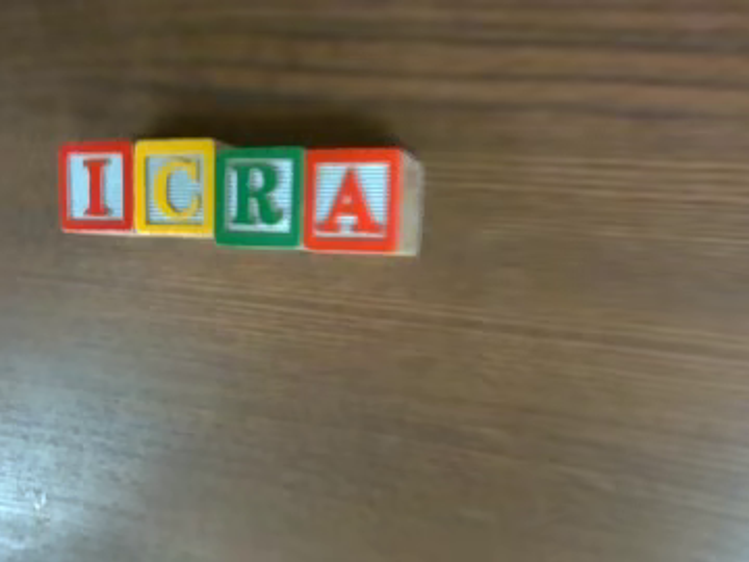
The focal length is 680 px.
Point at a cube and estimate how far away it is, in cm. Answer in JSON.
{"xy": [92, 163], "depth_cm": 22.8}
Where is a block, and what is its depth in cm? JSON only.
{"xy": [259, 173], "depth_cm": 21.0}
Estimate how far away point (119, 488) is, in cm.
28.1
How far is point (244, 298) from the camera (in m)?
0.251
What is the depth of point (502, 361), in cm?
22.5
